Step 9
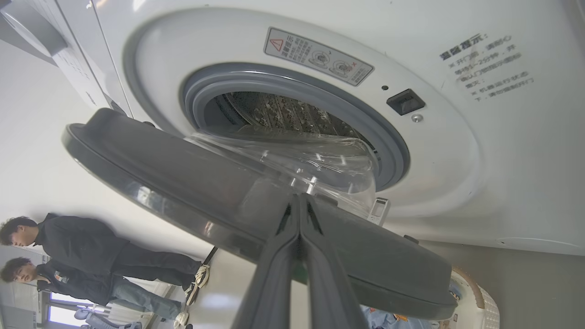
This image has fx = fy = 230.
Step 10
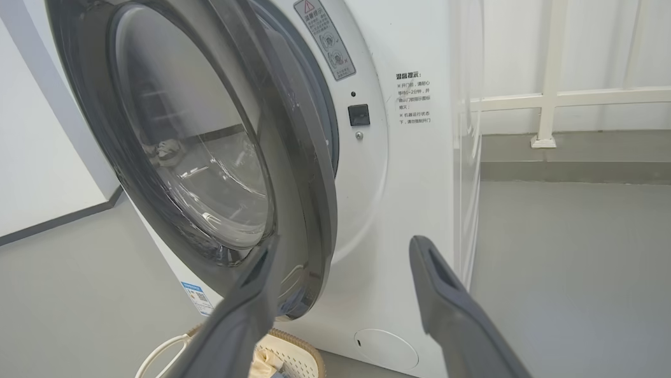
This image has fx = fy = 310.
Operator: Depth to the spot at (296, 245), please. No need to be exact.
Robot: 10 inches
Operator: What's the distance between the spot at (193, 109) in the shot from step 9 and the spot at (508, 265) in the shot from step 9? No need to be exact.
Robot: 24 inches
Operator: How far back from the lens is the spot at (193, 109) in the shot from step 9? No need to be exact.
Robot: 12 inches
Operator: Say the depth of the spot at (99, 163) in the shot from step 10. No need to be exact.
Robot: 58 inches
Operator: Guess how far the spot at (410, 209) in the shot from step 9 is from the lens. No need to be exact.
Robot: 15 inches
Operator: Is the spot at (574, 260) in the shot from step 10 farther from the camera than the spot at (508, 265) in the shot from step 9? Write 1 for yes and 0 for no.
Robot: 1
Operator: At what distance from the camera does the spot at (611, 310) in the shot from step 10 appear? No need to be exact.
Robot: 21 inches
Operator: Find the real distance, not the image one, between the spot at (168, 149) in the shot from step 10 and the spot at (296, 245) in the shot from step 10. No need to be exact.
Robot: 12 inches
